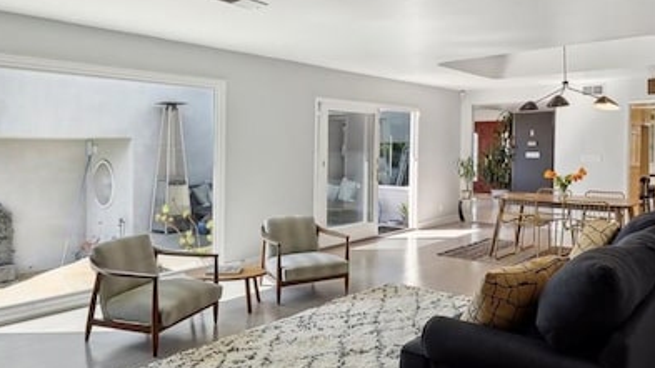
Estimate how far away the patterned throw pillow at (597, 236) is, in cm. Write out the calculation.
Endpoints: (569, 257), (620, 224)
Real size ≈ 40.8 cm
Apparent size = √((620 − 569)² + (257 − 224)²) = 61 px
Focal length ≈ 540 px
Distance = focal length × real size ÷ apparent size = 540 × 40.8 ÷ 61 = 361.2 cm
